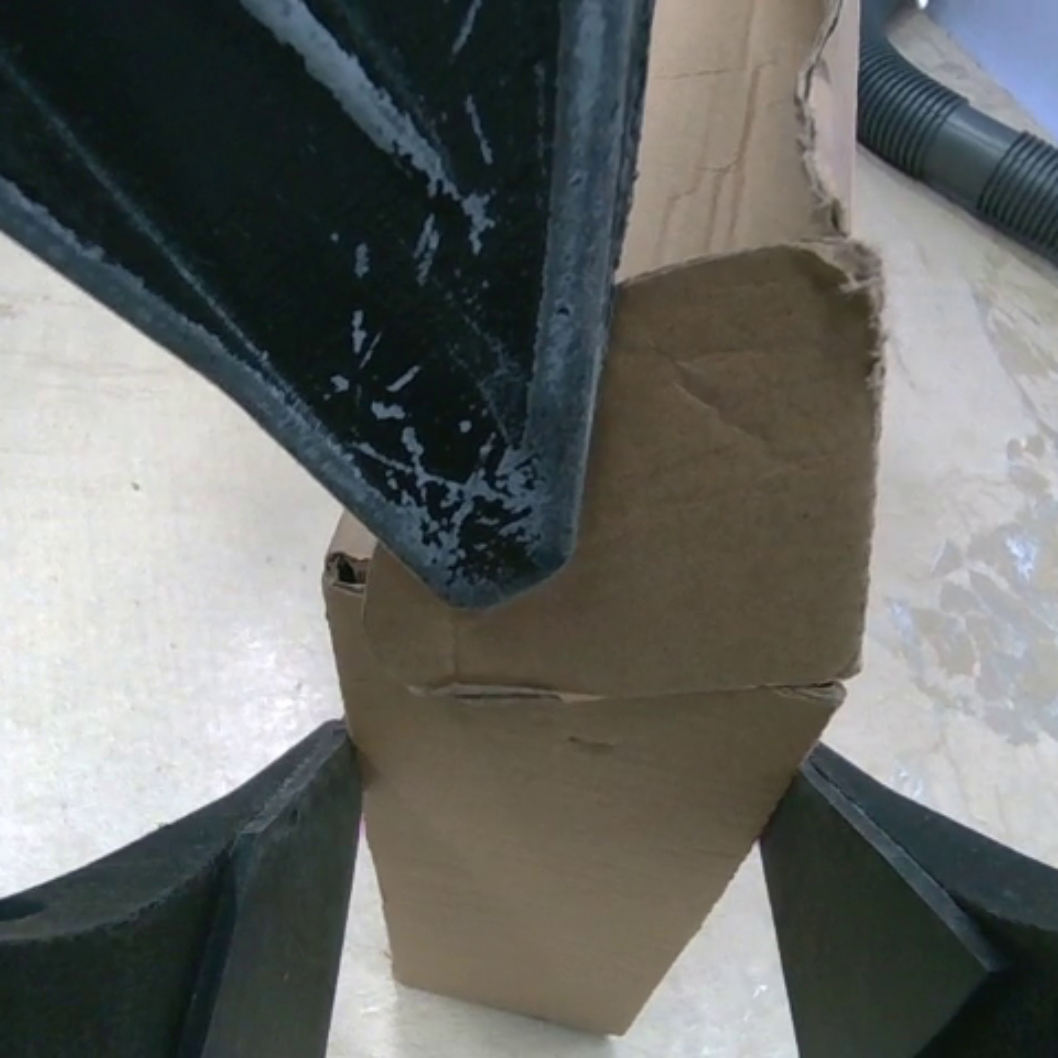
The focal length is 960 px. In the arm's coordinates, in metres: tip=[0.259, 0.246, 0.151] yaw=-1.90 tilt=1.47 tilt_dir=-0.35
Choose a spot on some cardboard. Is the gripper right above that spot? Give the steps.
Cardboard: at (587, 721)
Where the gripper would land: (563, 711)
Gap right in the image ≈ -0.002 m
Gap up in the image ≈ -0.016 m
Image right, in the arm's axes = (cos(yaw), sin(yaw)) = (cos(-1.90), sin(-1.90)) = (-0.323, -0.946)
Image up, in the arm's axes = (-sin(yaw), cos(yaw)) = (0.946, -0.323)
Move = gap right * image right + gap up * image up = -0.002 * (-0.323, -0.946) + (-0.016) * (0.946, -0.323) = (-0.014, 0.007) m
New position = tip + move = (0.259, 0.246) + (-0.014, 0.007) = (0.245, 0.253) m
Length of the move = sqrt((-0.014)^2 + 0.007^2) = 0.016 m
Lined up (within 0.02 m)? 0.016 < 0.02, so yes
